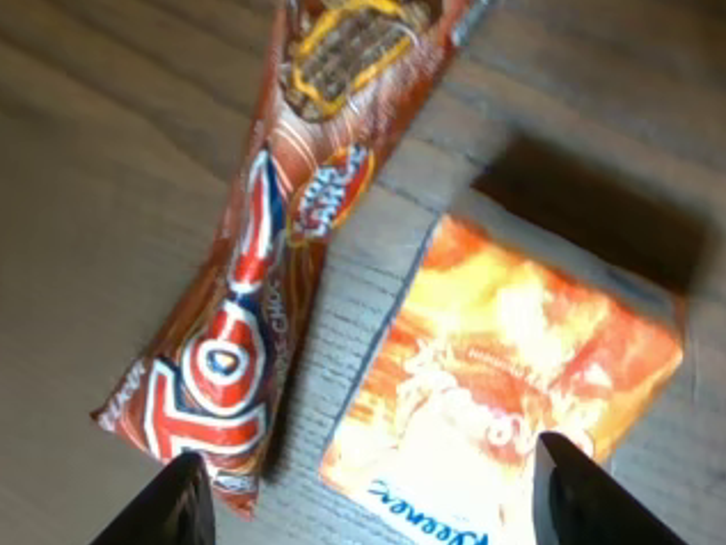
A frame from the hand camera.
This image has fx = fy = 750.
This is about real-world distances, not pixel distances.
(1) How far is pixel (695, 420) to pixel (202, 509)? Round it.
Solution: about 12 centimeters
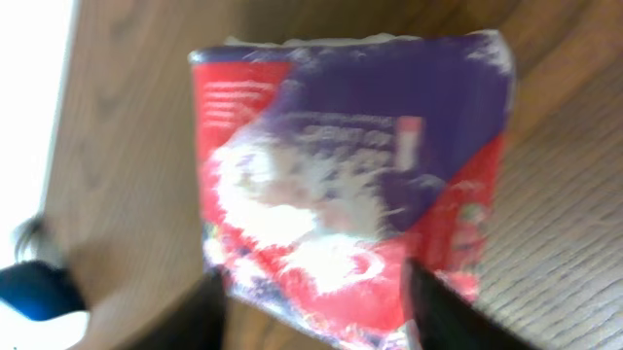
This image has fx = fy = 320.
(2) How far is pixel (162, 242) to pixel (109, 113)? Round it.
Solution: about 13 centimeters
